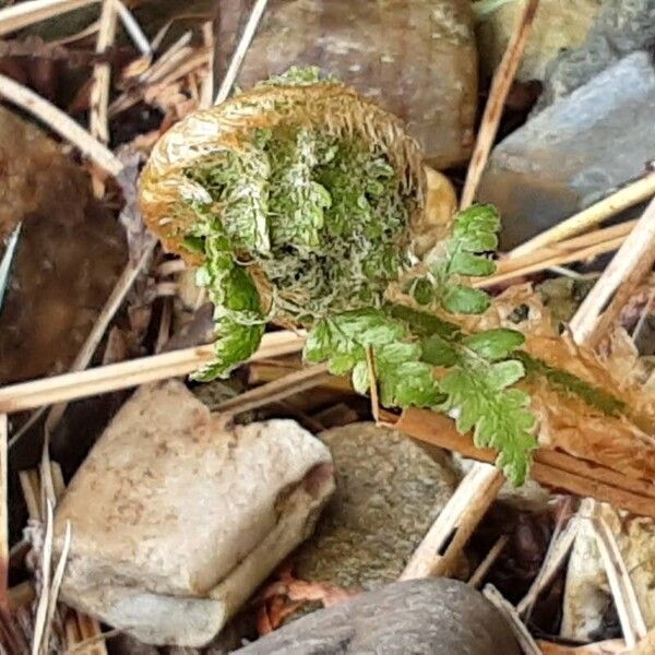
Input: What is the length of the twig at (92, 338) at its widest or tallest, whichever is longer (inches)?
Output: 1.2 in
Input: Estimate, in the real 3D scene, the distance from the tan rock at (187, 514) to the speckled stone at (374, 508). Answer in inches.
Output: 0.9 in
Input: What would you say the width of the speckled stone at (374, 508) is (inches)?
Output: 0.7 in
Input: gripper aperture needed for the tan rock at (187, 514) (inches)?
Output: 1.3 in
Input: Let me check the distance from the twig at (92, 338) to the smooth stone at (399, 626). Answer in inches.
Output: 2.7 in
